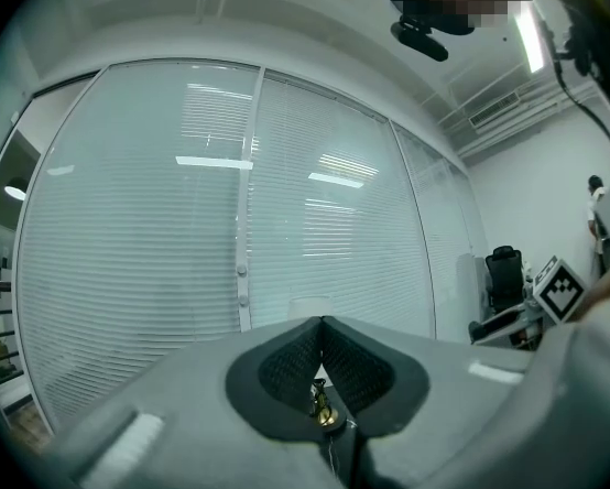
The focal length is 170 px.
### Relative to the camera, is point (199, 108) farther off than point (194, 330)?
yes

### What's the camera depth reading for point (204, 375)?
50 mm

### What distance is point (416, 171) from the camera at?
1119 mm

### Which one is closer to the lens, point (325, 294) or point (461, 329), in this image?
point (325, 294)

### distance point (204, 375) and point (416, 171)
1577 mm

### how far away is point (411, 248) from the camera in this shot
883 mm

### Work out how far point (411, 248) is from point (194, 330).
1105 mm

